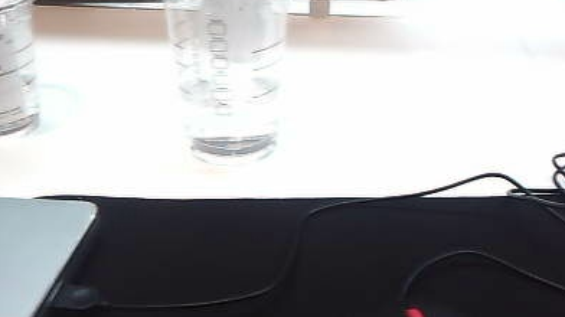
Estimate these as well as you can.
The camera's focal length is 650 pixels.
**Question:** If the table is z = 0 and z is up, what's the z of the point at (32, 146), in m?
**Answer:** 0.00 meters.

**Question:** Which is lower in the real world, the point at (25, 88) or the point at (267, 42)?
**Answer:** The point at (25, 88).

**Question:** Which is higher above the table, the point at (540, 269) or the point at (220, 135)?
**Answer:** The point at (220, 135).

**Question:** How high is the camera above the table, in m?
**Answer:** 0.23 meters.

